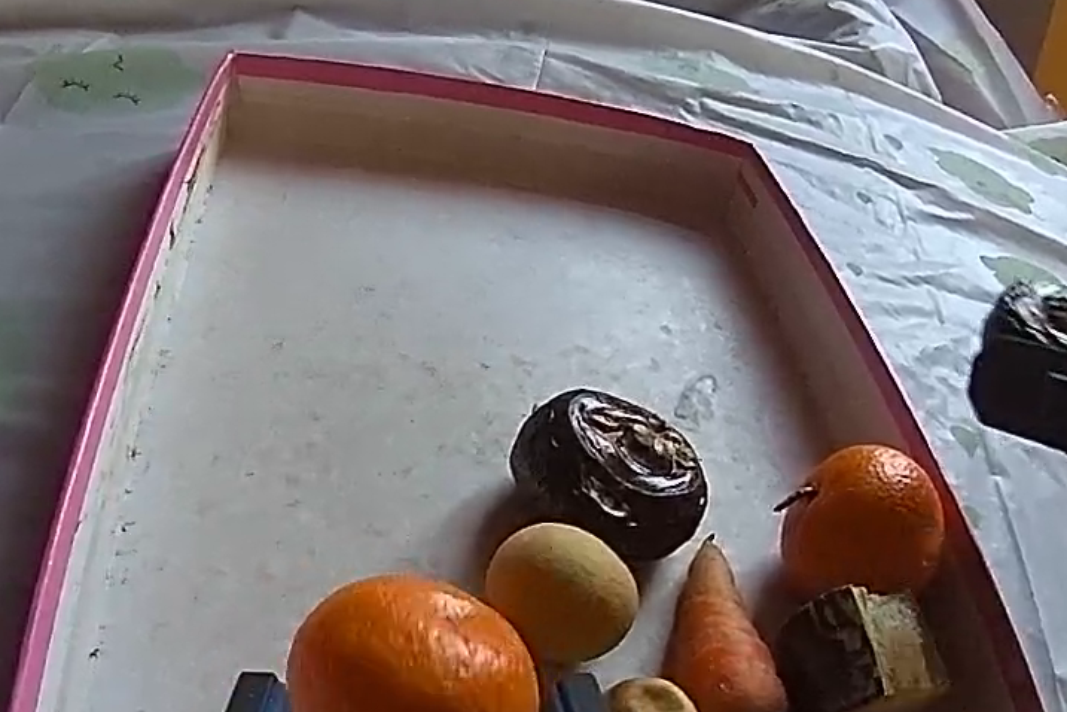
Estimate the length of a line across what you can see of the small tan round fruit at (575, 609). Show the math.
Actual size ≈ 2.9 cm
Edge pixels: (515, 532), (609, 652)
Size in pixels = √((609 − 515)² + (652 − 532)²) = 152 px
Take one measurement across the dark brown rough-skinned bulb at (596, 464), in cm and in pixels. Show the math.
Actual size ≈ 4.4 cm
Edge pixels: (521, 424), (702, 520)
Size in pixels = √((702 − 521)² + (520 − 424)²) = 205 px
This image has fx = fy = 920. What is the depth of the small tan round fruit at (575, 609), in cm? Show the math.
Distance from the camera = focal length × actual size / size in pixels = 920 × 2.9 / 152 = 17.6 cm
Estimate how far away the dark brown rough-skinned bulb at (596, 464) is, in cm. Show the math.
Distance from the camera = focal length × actual size / size in pixels = 920 × 4.4 / 205 = 19.7 cm
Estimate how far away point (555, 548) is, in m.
0.167
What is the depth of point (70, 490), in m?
0.150
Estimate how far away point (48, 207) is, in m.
0.255
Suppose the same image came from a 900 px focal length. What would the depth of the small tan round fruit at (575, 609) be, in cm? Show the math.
Distance from the camera = focal length × actual size / size in pixels = 900 × 2.9 / 152 = 17.2 cm
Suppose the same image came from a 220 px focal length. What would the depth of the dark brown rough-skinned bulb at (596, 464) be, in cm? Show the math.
Distance from the camera = focal length × actual size / size in pixels = 220 × 4.4 / 205 = 4.7 cm
